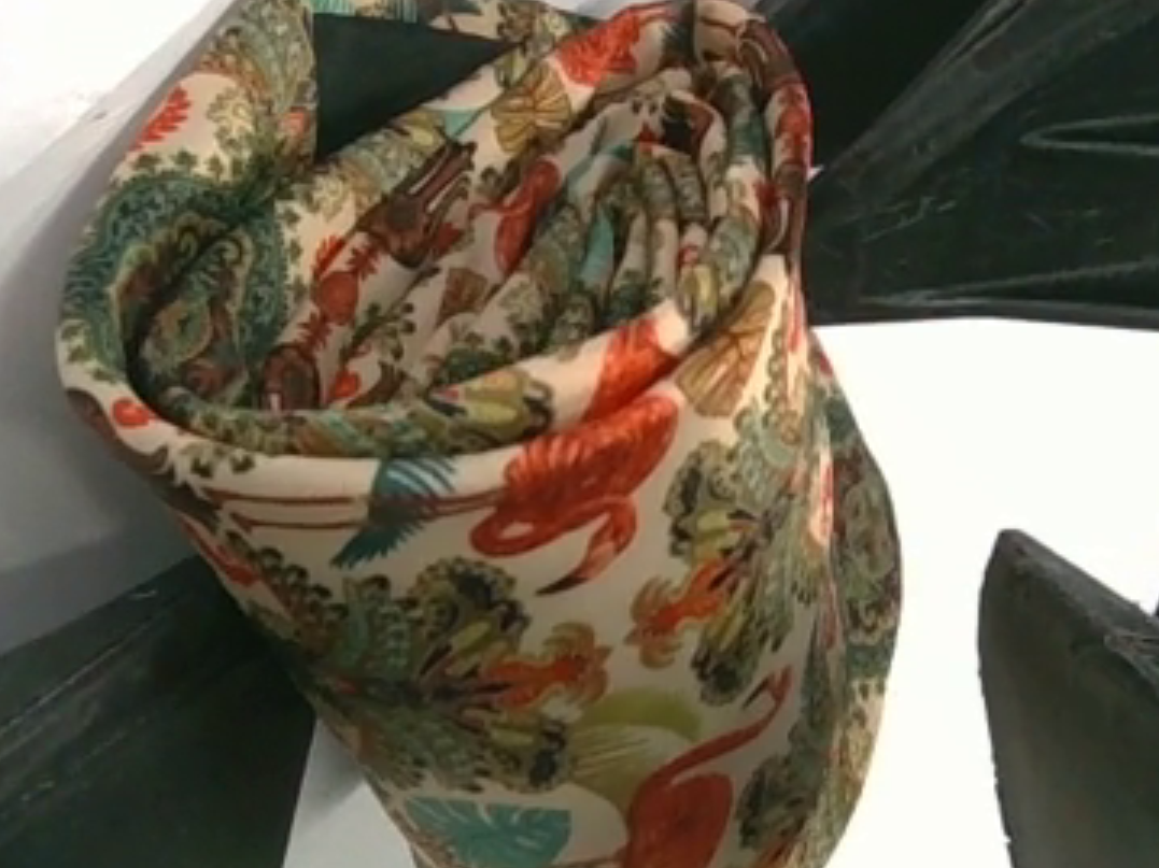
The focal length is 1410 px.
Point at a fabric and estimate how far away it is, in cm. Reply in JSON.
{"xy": [576, 466], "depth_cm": 10.3}
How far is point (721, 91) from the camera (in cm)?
14.2
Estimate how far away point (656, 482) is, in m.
0.108
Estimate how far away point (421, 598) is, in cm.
10.8
